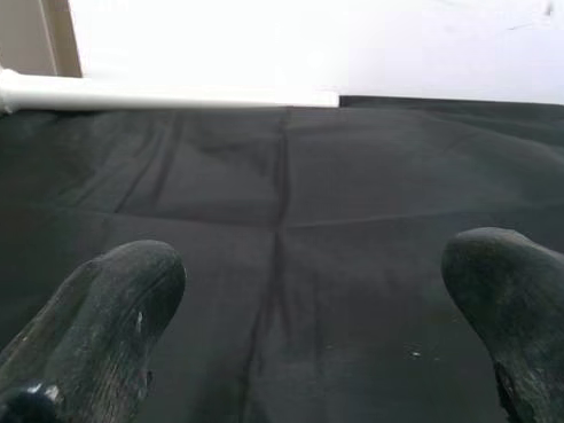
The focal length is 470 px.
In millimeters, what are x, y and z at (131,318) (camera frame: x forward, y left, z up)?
(74, 24, -17)

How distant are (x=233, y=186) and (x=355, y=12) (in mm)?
275

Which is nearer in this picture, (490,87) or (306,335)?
(306,335)

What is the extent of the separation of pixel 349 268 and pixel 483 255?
17.8 centimetres

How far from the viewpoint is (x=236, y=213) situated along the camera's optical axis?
12.37 inches

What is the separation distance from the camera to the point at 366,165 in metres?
0.38

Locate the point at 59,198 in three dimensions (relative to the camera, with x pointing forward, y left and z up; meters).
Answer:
(0.331, 0.162, 0.009)

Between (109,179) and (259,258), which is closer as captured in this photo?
(259,258)

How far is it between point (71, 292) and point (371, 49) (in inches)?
19.63

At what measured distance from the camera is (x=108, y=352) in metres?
0.07

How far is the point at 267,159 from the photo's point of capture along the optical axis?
0.39 metres

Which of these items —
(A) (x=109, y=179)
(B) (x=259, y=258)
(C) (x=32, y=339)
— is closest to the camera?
(C) (x=32, y=339)

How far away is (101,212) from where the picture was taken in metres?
0.32

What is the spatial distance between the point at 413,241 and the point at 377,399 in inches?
5.02

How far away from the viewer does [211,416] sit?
17.7cm

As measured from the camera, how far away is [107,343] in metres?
0.07

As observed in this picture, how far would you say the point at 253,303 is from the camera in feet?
0.77

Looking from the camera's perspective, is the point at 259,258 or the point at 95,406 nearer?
the point at 95,406

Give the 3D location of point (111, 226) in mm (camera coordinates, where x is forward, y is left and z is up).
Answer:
(298, 111, -9)

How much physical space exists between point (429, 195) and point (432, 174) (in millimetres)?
32

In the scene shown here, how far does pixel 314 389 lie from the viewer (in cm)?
19.1

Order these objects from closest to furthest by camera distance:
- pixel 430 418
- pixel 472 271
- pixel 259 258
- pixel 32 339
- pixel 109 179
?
pixel 32 339 < pixel 472 271 < pixel 430 418 < pixel 259 258 < pixel 109 179
